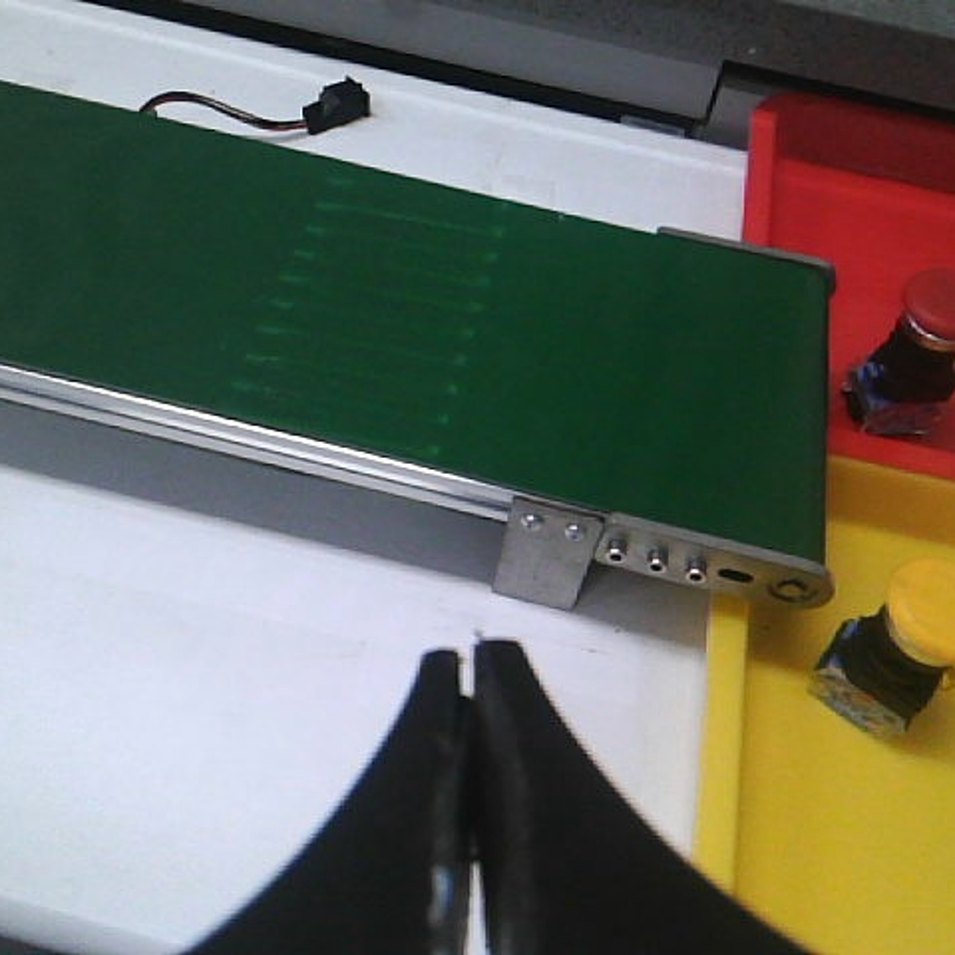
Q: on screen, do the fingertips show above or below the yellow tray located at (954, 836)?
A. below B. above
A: B
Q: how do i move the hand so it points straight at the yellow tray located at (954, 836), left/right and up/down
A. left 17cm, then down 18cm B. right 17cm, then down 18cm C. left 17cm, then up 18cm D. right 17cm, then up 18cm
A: B
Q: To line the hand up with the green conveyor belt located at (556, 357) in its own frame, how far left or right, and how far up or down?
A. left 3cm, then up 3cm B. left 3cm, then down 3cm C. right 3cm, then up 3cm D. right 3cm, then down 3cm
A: D
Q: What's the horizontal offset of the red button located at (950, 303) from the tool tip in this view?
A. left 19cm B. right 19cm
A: B
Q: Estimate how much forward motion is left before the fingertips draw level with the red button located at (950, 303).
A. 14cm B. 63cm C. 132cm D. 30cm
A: D
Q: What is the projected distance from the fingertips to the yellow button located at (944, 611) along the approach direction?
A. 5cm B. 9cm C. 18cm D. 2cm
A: C
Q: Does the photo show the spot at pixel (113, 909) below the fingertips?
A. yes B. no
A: A
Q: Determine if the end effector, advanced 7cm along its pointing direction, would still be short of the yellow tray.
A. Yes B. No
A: A
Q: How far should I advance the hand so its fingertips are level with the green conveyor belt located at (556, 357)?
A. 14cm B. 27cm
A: B
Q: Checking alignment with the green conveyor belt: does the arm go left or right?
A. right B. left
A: A
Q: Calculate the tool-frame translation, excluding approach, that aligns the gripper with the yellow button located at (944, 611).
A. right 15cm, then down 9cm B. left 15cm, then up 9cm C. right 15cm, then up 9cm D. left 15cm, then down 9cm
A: A
